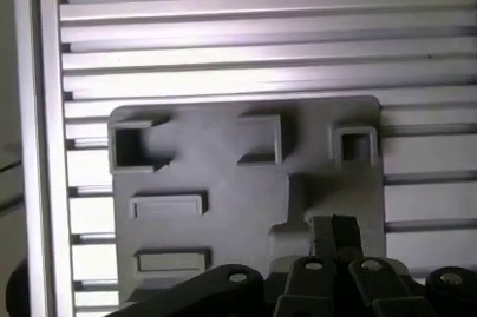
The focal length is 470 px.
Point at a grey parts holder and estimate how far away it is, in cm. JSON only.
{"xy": [221, 183], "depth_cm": 37.2}
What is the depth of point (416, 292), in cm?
10.9
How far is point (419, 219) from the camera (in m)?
0.379
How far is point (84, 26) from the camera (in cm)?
38.0
